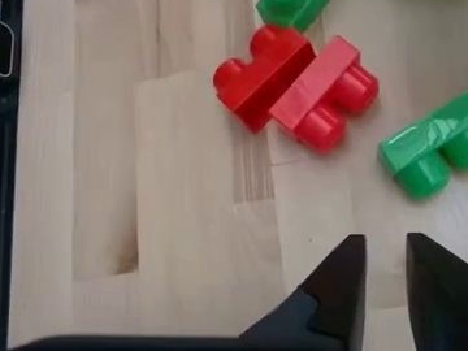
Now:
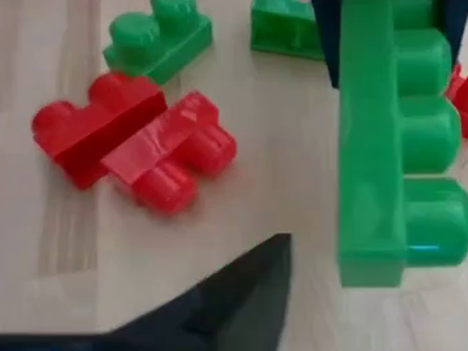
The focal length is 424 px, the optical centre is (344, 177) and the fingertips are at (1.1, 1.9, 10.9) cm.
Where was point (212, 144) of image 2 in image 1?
[356, 86]
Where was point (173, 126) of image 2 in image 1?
[321, 74]
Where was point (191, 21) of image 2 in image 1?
out of view
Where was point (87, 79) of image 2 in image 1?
[248, 33]
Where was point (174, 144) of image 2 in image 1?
[324, 90]
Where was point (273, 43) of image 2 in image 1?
out of view
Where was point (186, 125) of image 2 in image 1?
[332, 71]
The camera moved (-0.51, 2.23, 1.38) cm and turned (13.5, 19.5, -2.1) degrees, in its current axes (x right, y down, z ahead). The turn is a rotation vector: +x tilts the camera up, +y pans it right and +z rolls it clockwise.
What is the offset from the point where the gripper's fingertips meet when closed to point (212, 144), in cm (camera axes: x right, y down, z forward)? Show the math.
Match in image 1: (356, 86)
Lens distortion: small
Without the rotation = (356, 86) rotated by (-13.5, -19.5, 2.1) degrees = (210, 184)
Disparity in y = 184 - 144 = 40 px
Pixels from centre = 184 - 177 = 7 px
Depth = (focal length · move down - pixels from centre · move ahead) / disparity = (424 · 2.23 - 7 · 1.38) / 40 = (945.52 - 9.66) / 40 = 935.86 / 40 = 23.4 cm
Right of the camera = (x - centre x) · depth / focal length = (212 - 344) · 23.4 / 424 = -7.3 cm
Down from the camera = (y - centre y) · depth / focal length = (144 - 177) · 23.4 / 424 = -1.8 cm
From the fingertips = (right, down, depth) - fingertips = (-7.3, -1.8, 23.4) - (1.1, 1.9, 10.9) = (-8.4, -3.7, 12.5) cm
Between the fingers? no
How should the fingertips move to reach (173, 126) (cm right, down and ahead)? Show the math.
Match in image 1: (321, 74)
Lens distortion: small
Without the rotation = (321, 74) rotated by (-13.5, -19.5, 2.1) degrees = (172, 169)
Disparity in y = 169 - 126 = 43 px
Pixels from centre = 169 - 177 = -8 px
Depth = (focal length · move down - pixels from centre · move ahead) / disparity = (424 · 2.23 - (-8) · 1.38) / 43 = (945.52 - (-11.04)) / 43 = 956.56 / 43 = 22.2 cm
Right of the camera = (x - centre x) · depth / focal length = (173 - 344) · 22.2 / 424 = -9.0 cm
Down from the camera = (y - centre y) · depth / focal length = (126 - 177) · 22.2 / 424 = -2.7 cm
From the fingertips = (right, down, depth) - fingertips = (-9.0, -2.7, 22.2) - (1.1, 1.9, 10.9) = (-10.1, -4.6, 11.3) cm
Between the fingers? no
